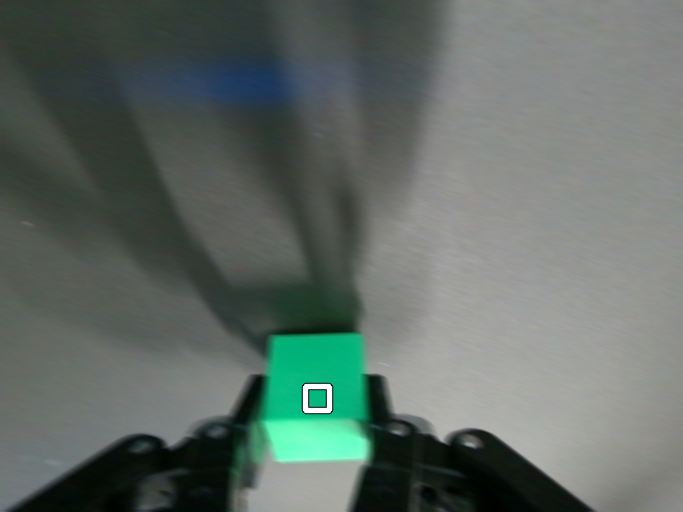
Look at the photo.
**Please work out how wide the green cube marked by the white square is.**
About 3.4 cm.

